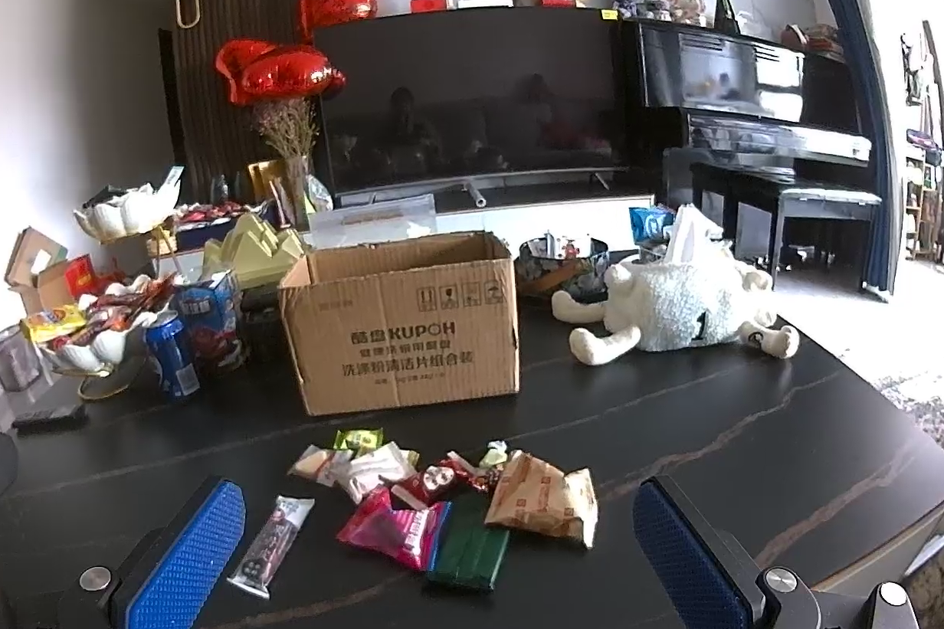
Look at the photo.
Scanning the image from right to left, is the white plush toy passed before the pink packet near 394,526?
yes

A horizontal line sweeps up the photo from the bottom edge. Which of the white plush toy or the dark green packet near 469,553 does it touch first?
the dark green packet

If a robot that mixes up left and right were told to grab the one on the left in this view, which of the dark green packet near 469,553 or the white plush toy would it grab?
the white plush toy

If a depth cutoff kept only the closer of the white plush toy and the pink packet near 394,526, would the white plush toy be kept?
no

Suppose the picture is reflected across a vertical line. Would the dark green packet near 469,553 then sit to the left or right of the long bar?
left

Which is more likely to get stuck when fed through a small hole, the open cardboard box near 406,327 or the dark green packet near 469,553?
the open cardboard box

